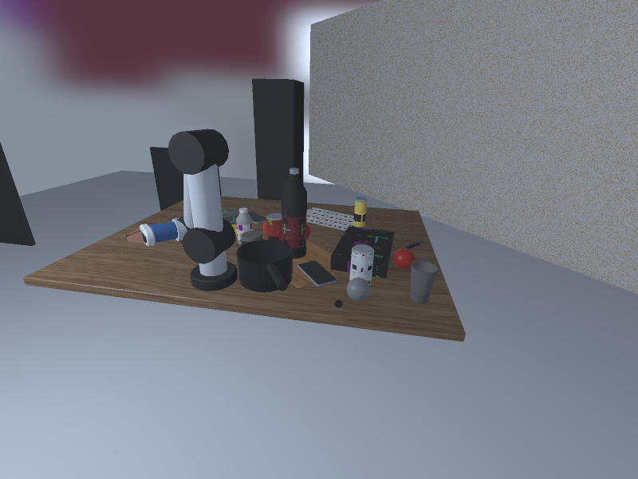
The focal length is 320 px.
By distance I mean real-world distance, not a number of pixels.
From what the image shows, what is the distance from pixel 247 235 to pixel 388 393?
106.5cm

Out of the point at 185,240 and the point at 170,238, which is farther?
the point at 170,238

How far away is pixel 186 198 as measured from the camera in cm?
97.2

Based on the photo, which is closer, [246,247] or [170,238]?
[246,247]

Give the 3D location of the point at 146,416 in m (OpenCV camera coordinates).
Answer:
(-0.758, 0.776, 1.405)

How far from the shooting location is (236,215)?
1.453m

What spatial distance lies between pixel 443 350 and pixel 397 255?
1.061 meters

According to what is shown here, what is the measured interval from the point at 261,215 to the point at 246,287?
0.688 metres

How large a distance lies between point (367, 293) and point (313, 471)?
2.687 ft

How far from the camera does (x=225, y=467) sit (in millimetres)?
1218

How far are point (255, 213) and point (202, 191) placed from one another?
72.7cm

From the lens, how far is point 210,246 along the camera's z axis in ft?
2.886

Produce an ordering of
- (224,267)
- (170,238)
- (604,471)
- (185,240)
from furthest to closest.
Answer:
(604,471) → (170,238) → (224,267) → (185,240)

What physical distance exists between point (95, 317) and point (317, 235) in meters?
1.647

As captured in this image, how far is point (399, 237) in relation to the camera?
53.43 inches

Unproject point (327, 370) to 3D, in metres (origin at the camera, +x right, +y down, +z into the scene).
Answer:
(0.044, 0.686, 1.673)

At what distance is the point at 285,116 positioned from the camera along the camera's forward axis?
2.274 meters

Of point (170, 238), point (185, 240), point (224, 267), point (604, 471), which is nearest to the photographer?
point (185, 240)

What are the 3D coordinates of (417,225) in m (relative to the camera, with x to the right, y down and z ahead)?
(0.462, -0.065, 1.500)

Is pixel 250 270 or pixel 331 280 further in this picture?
pixel 331 280

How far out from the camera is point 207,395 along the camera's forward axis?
1.513 m

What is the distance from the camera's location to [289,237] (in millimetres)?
1113

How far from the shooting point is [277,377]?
162.5 centimetres
